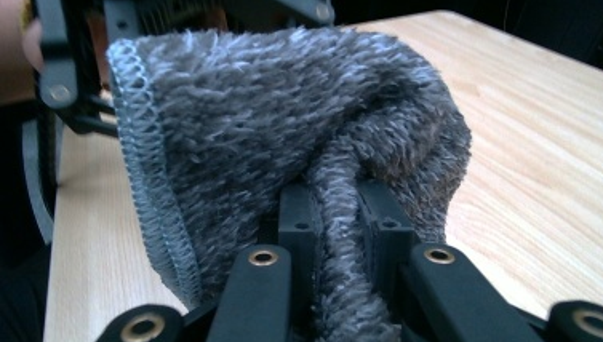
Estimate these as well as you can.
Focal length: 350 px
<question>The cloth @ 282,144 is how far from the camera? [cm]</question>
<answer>8.5 centimetres</answer>
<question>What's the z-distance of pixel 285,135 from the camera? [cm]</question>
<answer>8.4 centimetres</answer>
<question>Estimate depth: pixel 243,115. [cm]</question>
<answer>7.8 centimetres</answer>
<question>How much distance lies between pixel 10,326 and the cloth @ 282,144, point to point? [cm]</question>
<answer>28.0 centimetres</answer>
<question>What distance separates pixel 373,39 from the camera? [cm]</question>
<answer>8.9 centimetres</answer>
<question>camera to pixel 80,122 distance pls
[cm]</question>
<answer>10.8 centimetres</answer>
